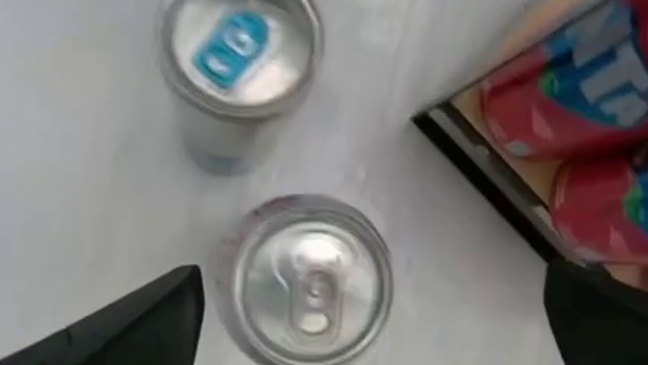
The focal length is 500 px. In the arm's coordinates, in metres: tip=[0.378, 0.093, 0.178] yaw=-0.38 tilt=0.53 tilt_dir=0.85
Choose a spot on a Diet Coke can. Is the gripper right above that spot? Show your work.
Diet Coke can: at (309, 284)
Spot straight below the gripper: (329, 292)
Offset right in the image ≈ -0.006 m
Offset up in the image ≈ 0.003 m
Image right, in the arm's axes = (cos(yaw), sin(yaw)) = (cos(-0.38), sin(-0.38)) = (0.929, -0.371)
Image up, in the arm's axes = (-sin(yaw), cos(yaw)) = (0.371, 0.929)
Move = offset right × image right + offset up × image up = -0.006 × (0.929, -0.371) + 0.003 × (0.371, 0.929) = (-0.004, 0.005) m
New position = tip + move = (0.378, 0.093) + (-0.004, 0.005) = (0.374, 0.098) m
Length of the move = √((-0.004)² + 0.005²) = 0.006 m
Lined up (within 0.02 m)? 0.006 < 0.02, so yes
